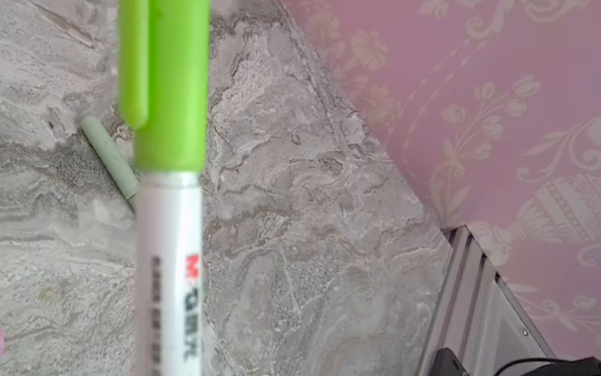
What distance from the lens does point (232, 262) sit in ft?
1.259

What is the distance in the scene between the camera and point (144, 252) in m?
0.071

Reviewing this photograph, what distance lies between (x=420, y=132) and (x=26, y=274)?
0.547 meters

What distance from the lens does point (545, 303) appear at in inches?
29.32

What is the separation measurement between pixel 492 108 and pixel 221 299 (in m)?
0.437

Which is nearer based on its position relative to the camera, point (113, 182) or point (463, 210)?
point (113, 182)

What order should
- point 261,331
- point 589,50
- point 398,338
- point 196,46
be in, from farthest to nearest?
point 589,50 → point 398,338 → point 261,331 → point 196,46

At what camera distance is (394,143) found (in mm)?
719

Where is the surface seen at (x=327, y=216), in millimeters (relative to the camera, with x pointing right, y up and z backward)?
(20, -25, -504)

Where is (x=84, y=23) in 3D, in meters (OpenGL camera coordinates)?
(-0.164, 0.117, -0.365)

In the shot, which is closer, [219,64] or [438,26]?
[219,64]

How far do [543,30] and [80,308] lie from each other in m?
0.550

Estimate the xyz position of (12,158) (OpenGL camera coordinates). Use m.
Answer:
(-0.171, 0.017, -0.275)

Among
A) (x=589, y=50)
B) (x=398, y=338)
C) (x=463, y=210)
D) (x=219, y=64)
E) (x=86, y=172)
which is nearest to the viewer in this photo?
(x=86, y=172)

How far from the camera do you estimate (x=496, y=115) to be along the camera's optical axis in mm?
668

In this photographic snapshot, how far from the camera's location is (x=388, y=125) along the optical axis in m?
0.712

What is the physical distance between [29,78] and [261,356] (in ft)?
0.787

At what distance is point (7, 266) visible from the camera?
9.74 inches

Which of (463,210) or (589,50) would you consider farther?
(463,210)

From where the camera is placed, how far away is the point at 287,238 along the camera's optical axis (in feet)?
1.461

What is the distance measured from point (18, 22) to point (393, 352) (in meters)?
0.404

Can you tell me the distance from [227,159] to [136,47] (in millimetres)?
362

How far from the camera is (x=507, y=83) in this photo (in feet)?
2.137
